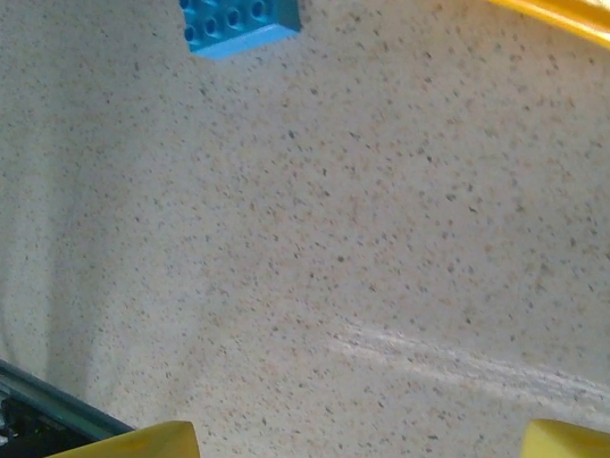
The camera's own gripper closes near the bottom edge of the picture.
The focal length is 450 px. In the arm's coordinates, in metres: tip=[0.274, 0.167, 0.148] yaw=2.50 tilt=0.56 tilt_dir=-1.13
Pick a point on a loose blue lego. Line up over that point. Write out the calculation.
Loose blue lego: at (239, 23)
Where the gripper would land: (498, 296)
Gap right in the picture: about -0.127 m
Gap up in the picture: about 0.133 m
Picture right, in the arm's axes = (cos(yaw), sin(yaw)) = (cos(2.50), sin(2.50)) = (-0.801, 0.598)
Picture up, in the arm's axes = (-sin(yaw), cos(yaw)) = (-0.598, -0.801)
Move = gap right * picture right + gap up * picture up = -0.127 * (-0.801, 0.598) + 0.133 * (-0.598, -0.801) = (0.022, -0.182) m
Goal = tip + move = (0.274, 0.167) + (0.022, -0.182) = (0.296, -0.015) m
Distance to move = sqrt(0.022^2 + (-0.182)^2) = 0.183 m
Lined up before moving (within 0.02 m)? 0.183 >= 0.02, so no
